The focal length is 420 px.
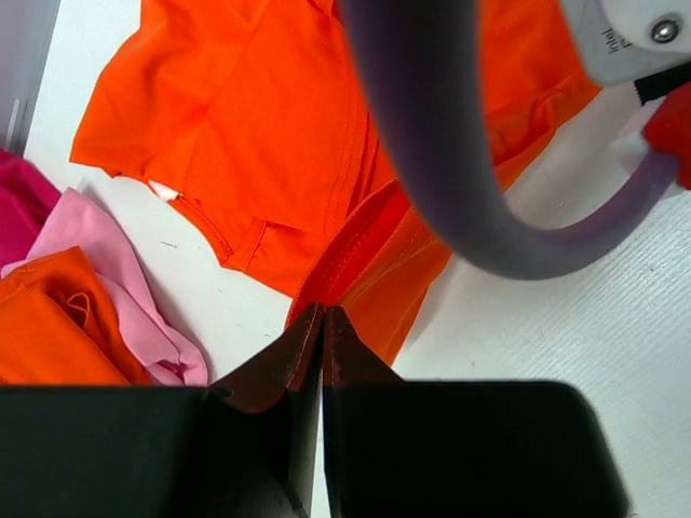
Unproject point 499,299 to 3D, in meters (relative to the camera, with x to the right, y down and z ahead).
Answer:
(0.096, 0.020, 0.257)

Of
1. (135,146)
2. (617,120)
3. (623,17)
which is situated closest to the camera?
(623,17)

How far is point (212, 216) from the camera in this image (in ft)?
1.081

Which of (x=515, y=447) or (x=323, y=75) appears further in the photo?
(x=323, y=75)

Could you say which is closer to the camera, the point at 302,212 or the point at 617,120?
the point at 617,120

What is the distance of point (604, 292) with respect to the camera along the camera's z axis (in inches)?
9.15

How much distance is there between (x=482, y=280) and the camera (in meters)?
0.258

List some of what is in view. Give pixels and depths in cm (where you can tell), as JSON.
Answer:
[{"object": "orange t-shirt", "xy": [259, 140], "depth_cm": 28.3}, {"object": "purple cable", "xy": [432, 140]}, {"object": "pale pink shirt", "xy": [108, 264], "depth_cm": 36.4}]

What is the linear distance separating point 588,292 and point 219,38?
0.925ft

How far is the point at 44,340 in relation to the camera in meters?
0.317

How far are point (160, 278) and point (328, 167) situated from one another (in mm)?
197

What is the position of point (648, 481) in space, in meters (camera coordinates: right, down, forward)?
(0.181, 0.128, 0.247)

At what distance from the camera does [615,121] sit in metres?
0.211

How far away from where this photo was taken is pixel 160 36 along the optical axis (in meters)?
0.285

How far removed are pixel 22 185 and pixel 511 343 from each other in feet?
1.467

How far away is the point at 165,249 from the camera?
363 mm

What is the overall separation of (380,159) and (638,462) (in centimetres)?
23.8

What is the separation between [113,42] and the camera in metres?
0.333
